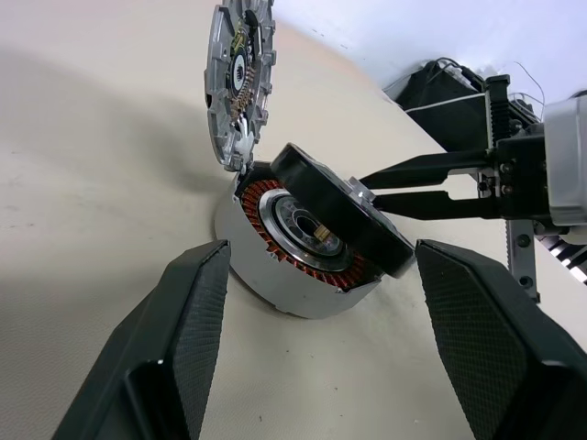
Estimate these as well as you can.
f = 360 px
Depth-wise, of point 361,39 and the motor housing at 304,262, the nearer is the motor housing at 304,262.
Measured from the camera, the closer of point 205,183 and point 238,224 is point 238,224.
Between point 191,219 and point 231,54, the one that comes first in depth is point 231,54.
